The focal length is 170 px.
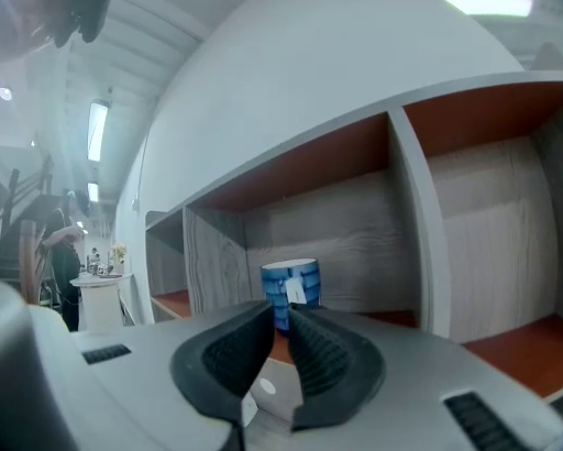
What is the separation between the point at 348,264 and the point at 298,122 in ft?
0.94

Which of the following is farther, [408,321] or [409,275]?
[409,275]

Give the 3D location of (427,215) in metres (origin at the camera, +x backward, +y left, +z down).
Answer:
(-0.090, -0.098, -0.006)

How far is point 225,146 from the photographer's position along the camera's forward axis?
0.44 m

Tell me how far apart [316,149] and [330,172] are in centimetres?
6.9

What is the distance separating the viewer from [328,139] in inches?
5.54

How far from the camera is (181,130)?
669 millimetres

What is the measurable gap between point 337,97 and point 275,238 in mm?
300

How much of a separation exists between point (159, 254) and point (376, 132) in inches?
23.85

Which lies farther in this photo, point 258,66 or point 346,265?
point 258,66

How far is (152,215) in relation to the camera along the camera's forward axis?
1.484ft

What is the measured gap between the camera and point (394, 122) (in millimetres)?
100

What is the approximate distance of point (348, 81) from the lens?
0.796ft

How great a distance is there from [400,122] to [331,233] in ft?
0.62

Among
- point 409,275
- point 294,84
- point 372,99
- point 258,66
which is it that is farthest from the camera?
point 258,66

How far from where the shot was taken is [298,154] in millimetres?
165

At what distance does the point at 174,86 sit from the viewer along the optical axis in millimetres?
966

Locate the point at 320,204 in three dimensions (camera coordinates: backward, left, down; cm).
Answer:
(-27.2, -6.6, -3.6)

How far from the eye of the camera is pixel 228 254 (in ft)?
1.04

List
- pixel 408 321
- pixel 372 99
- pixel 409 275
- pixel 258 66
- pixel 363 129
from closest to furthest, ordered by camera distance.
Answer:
pixel 363 129
pixel 408 321
pixel 409 275
pixel 372 99
pixel 258 66

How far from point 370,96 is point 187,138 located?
2.333 ft

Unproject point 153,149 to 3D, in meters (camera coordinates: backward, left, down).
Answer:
(-0.990, 0.969, -0.569)

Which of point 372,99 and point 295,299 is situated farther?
point 372,99
